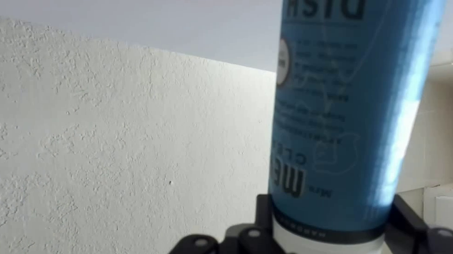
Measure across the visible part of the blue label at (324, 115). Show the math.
Actual size ~ 5.1 cm
Endpoints: (274, 111), (412, 123)
Size in the image = sqrt((412 - 274)**2 + (123 - 111)**2) = 139 px
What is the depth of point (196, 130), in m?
0.536
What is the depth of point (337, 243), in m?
0.133
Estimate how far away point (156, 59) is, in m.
0.483
